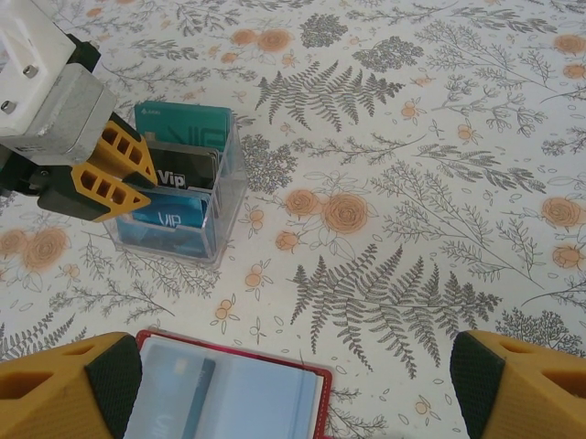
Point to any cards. x=176, y=174
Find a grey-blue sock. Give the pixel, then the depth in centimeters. I can't answer that: there isn't a grey-blue sock in the photo.
